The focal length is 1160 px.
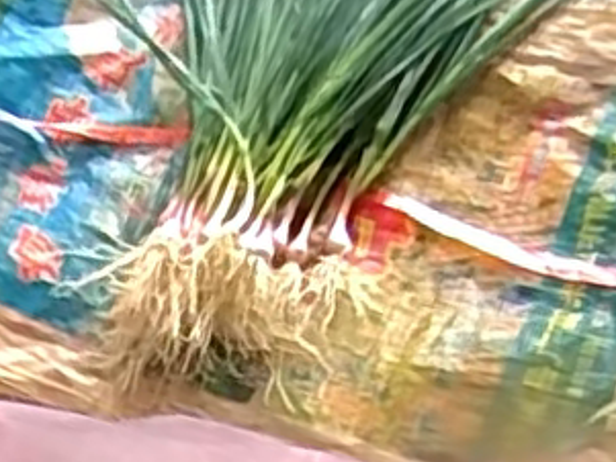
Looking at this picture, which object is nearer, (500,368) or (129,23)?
(500,368)

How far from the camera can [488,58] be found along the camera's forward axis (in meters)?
0.921

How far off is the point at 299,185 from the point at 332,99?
0.237 ft

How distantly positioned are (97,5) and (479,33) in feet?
1.003

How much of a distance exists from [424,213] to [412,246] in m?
0.028

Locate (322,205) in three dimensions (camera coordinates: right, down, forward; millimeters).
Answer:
(10, -19, 870)

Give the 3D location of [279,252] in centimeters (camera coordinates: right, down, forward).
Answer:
(-2.1, 1.6, 83.9)

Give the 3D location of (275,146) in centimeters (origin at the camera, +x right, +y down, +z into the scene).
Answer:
(-2.4, -6.2, 85.2)

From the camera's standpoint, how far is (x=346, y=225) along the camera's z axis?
86.7cm

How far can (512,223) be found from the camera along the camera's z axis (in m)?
0.840

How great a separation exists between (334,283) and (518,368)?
13.8 centimetres

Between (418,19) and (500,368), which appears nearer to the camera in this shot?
(500,368)

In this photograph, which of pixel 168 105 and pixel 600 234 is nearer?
pixel 600 234

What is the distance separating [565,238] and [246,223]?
0.715ft

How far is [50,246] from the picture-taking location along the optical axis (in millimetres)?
846

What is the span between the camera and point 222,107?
2.837 feet

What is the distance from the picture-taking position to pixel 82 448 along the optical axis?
0.383m

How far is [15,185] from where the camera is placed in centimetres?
87.1

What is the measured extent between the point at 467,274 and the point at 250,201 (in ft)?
0.523

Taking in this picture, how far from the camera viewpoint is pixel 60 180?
0.877 m

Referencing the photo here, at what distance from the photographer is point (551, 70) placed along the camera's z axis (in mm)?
905
